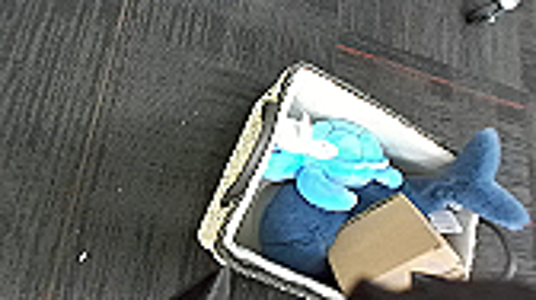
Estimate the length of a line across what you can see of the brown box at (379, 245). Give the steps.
Actual size ≈ 13.8 cm
Endpoints: (329, 257), (438, 233)
Apparent size = √((438 - 329)² + (257 - 233)²) = 112 px
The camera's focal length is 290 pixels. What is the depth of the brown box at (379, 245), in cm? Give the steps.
Depth = focal length · actual size / apparent size = 290 · 13.8 / 112 = 35.7 cm
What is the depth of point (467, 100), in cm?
75.0
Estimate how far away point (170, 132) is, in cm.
48.9
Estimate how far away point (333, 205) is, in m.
0.394
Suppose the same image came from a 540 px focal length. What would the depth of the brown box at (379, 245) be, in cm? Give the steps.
Depth = focal length · actual size / apparent size = 540 · 13.8 / 112 = 66.5 cm
